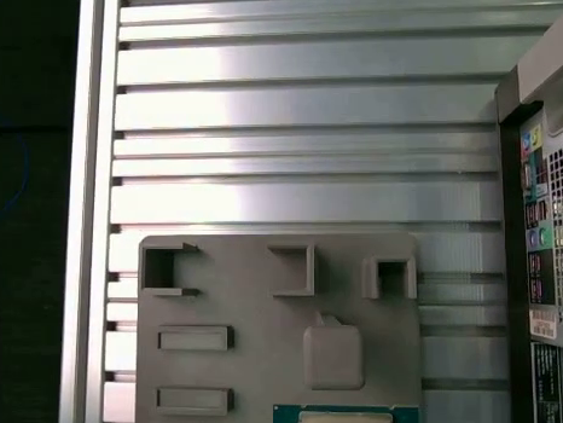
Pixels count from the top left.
What's the distance to the spot at pixel (68,372) from the camera position in cm? A rough figure will do. Return JSON.
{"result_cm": 38}
What's the range from the camera to the spot at pixel (377,382) in cm? A rough figure will do. Return JSON.
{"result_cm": 35}
What's the range from the camera to the spot at pixel (488,179) in cm? A rough figure will do. Return JSON.
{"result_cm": 38}
Based on this photo, what's the distance between the spot at pixel (352,133) and the spot at pixel (93,58) in cm? A rough figure will do. Return JSON.
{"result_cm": 23}
So how far away from us is the spot at pixel (352,133) in this picture in cm? A rough figure will do. Return JSON.
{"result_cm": 39}
Give me the depth of the spot at pixel (352,123). I need it in cm. A rough figure will do. Return JSON.
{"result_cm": 39}
